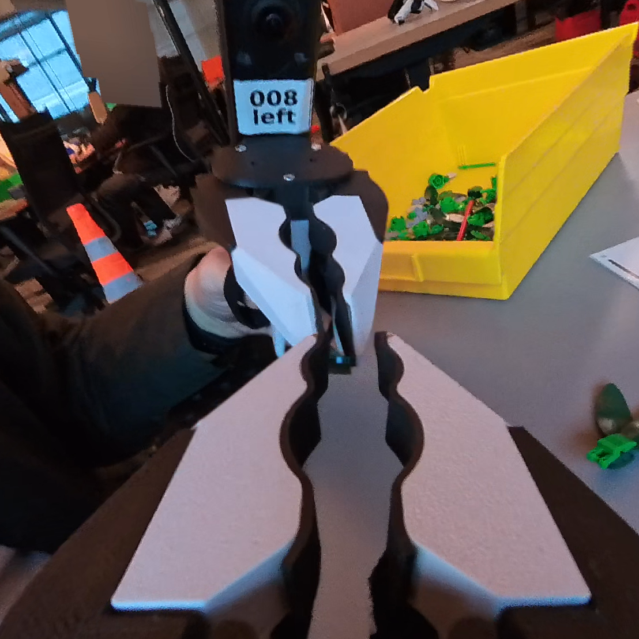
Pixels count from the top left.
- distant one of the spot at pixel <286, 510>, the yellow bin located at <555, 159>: The yellow bin located at <555, 159>
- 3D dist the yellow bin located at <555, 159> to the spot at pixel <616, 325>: 13 cm
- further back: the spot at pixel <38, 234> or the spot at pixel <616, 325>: The spot at pixel <38, 234>
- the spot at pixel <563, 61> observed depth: 46 cm
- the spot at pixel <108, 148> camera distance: 318 cm
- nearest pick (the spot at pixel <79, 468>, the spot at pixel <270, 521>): The spot at pixel <270, 521>
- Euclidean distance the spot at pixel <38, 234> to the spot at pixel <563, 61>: 272 cm
